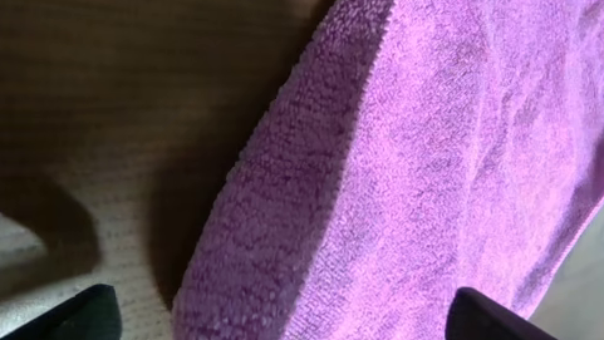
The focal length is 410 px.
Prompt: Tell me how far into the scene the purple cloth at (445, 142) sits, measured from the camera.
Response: 18.8 cm

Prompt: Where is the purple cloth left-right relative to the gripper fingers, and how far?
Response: 7.7 cm right

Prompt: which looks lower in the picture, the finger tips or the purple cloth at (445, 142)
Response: the finger tips

